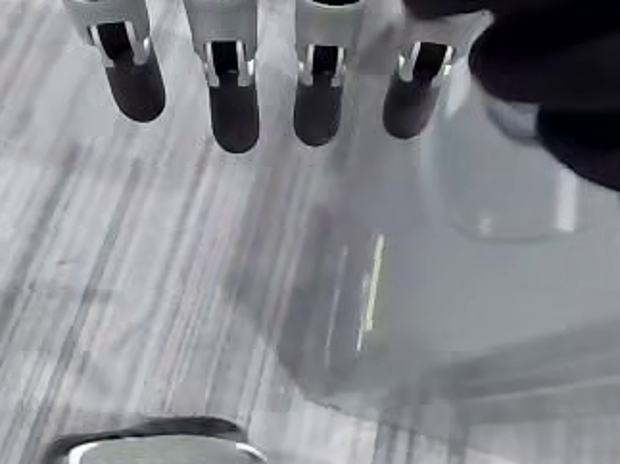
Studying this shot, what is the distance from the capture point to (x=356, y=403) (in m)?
0.596

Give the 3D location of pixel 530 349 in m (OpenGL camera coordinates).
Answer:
(0.130, -0.069, -0.336)

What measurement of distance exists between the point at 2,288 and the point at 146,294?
0.131m

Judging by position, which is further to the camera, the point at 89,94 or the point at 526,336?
the point at 89,94

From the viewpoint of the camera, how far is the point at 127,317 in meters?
0.590

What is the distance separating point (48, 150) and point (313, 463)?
423 mm

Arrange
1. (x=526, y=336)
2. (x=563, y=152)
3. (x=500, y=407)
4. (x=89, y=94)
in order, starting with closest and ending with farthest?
1. (x=563, y=152)
2. (x=526, y=336)
3. (x=500, y=407)
4. (x=89, y=94)

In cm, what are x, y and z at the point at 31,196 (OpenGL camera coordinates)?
(-28.3, 3.7, -60.8)

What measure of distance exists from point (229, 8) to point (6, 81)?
605 mm

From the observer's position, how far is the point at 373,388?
1.810 ft

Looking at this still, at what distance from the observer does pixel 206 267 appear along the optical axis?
0.620m

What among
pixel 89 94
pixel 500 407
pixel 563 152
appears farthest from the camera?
pixel 89 94

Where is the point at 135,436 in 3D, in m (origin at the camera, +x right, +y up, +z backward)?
(-0.161, -0.189, -0.553)

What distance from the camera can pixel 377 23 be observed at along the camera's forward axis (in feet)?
2.484

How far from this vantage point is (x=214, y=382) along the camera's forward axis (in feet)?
1.920

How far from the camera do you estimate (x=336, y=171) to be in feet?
2.242

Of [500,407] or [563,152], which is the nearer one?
[563,152]

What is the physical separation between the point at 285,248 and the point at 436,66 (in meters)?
0.511

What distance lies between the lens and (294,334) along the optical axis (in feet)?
2.020

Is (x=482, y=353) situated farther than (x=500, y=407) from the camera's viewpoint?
No

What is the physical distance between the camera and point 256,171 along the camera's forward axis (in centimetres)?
66.4

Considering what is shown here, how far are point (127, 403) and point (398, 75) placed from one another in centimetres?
50.3

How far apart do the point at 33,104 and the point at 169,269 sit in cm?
23.3
